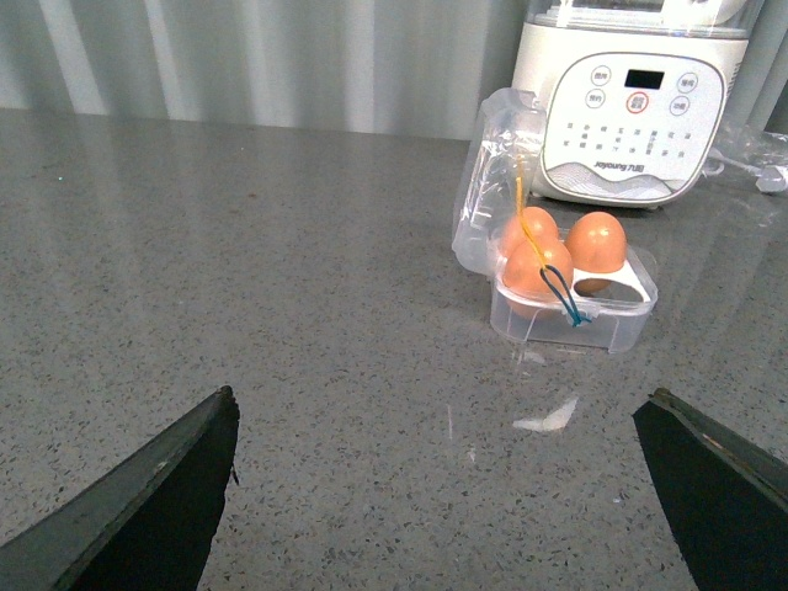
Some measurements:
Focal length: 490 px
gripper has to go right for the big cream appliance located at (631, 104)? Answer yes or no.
Yes.
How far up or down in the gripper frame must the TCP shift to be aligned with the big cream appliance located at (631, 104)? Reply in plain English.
In the wrist camera image, the vertical offset of the big cream appliance located at (631, 104) from the gripper's pointing line is 0.004m up.
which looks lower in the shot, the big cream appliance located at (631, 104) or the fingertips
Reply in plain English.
In the shot, the fingertips appear lower than the big cream appliance located at (631, 104).
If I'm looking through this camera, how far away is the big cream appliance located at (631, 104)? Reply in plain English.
Measured from the camera, the big cream appliance located at (631, 104) is 0.444m away.
